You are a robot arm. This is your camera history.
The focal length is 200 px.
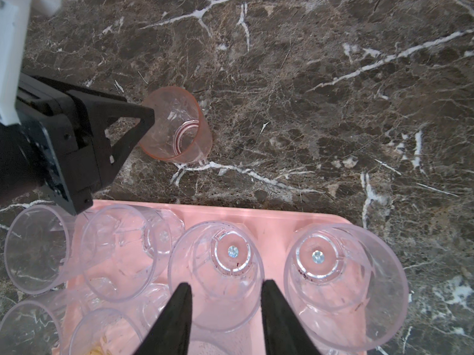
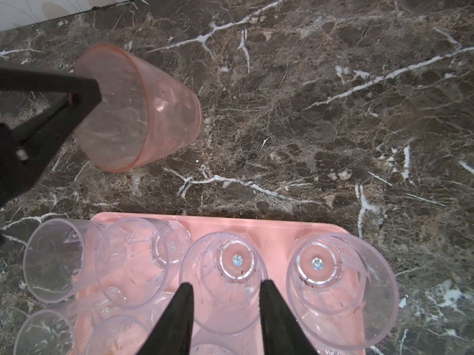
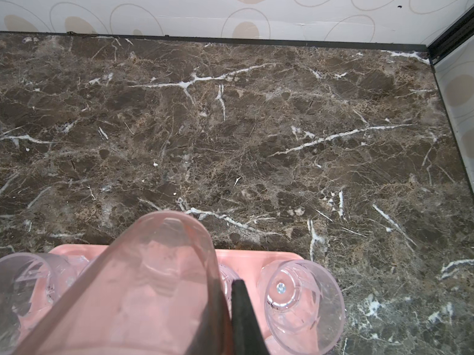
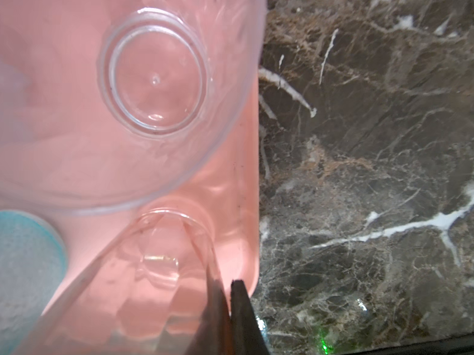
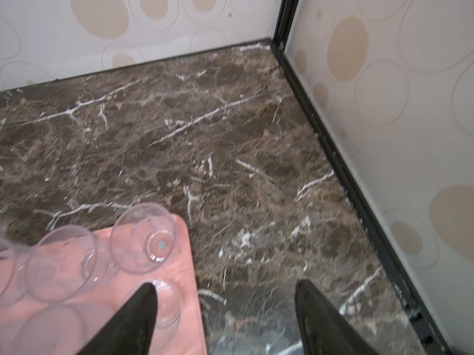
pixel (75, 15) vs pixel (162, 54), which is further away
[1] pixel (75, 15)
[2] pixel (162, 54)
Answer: [2]
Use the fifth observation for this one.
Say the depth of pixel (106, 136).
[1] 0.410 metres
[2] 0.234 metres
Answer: [1]
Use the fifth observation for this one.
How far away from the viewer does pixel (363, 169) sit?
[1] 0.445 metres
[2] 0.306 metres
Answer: [1]
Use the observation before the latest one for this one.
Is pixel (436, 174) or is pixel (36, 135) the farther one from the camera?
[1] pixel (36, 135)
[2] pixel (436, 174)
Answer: [2]
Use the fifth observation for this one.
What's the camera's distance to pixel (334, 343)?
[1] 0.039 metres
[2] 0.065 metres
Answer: [2]
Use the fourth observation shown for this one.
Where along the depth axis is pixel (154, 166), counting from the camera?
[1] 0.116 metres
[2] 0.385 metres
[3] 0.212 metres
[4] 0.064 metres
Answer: [1]
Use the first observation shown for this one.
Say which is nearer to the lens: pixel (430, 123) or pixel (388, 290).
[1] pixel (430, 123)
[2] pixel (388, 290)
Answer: [2]
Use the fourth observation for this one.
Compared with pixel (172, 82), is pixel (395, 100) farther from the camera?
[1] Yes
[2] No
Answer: [1]
